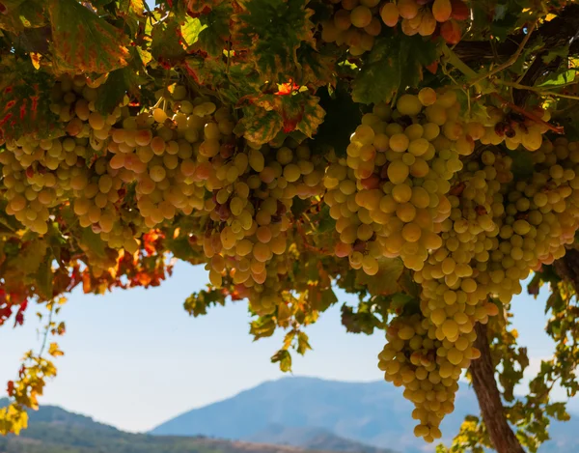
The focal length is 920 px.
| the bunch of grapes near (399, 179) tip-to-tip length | 222 millimetres. |
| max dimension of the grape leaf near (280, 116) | 98 millimetres. |
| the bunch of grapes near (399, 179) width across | 127 millimetres. |
